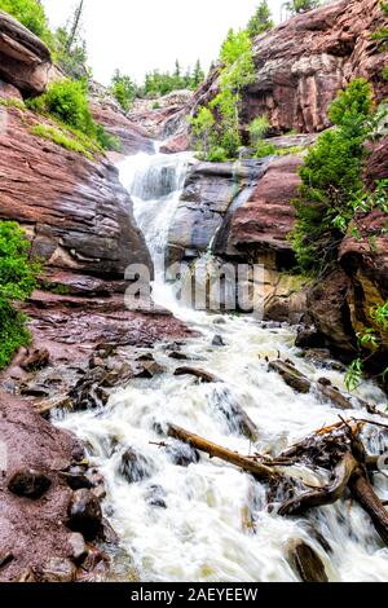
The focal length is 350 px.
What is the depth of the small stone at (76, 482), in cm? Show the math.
Opposite edges: (59, 473), (93, 486)
Real size: about 42.1 cm
Size in pixels = sqrt((93 - 59)^2 + (486 - 473)^2) = 36 px
Distance from the camera = focal length * real size / size in pixels = 350 * 42.1 / 36 = 409.3 cm
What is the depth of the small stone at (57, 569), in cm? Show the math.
Opposite edges: (41, 569), (76, 569)
Real size: about 29.1 cm
Size in pixels = 76 - 41 = 35 px
Distance from the camera = focal length * real size / size in pixels = 350 * 29.1 / 35 = 291.0 cm
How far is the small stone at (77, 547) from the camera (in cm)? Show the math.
Opposite edges: (73, 532), (79, 562)
Real size: about 27.7 cm
Size in pixels = sqrt((79 - 73)^2 + (562 - 532)^2) = 31 px
Distance from the camera = focal length * real size / size in pixels = 350 * 27.7 / 31 = 312.7 cm
